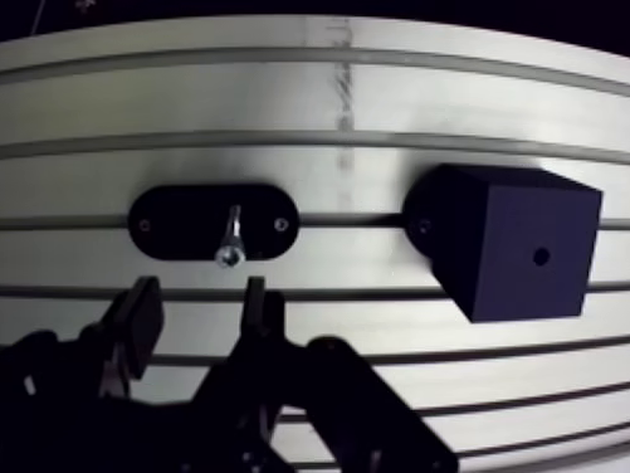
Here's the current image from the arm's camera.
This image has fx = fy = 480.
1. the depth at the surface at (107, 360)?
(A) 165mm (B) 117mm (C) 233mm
(B) 117mm
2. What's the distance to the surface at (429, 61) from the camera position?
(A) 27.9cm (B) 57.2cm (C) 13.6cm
(A) 27.9cm
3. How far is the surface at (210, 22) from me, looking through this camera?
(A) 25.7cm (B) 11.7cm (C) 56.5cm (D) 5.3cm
(A) 25.7cm
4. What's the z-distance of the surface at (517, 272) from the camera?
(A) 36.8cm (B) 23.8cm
(B) 23.8cm
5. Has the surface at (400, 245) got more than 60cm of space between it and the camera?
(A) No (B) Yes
(A) No
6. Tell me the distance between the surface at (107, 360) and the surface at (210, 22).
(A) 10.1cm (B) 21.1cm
(B) 21.1cm
